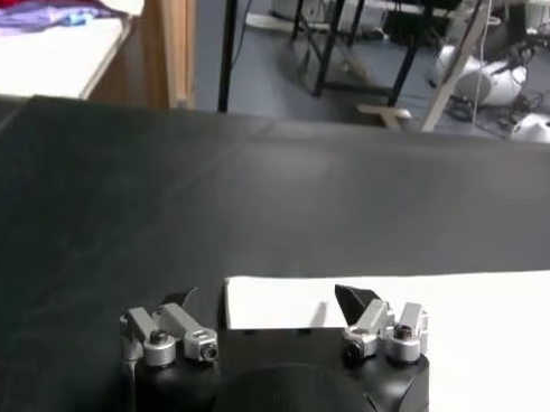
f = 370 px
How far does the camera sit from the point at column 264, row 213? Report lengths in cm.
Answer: Looks like 30 centimetres.
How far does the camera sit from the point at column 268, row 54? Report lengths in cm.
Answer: Looks like 272 centimetres.
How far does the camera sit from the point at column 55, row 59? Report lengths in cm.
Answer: Looks like 46 centimetres.
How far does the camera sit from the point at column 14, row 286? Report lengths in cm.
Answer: Looks like 22 centimetres.
